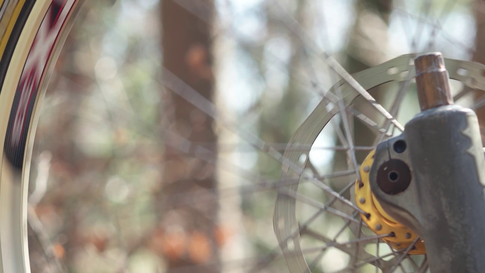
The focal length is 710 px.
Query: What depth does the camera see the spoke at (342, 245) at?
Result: About 18.0 inches from the camera.
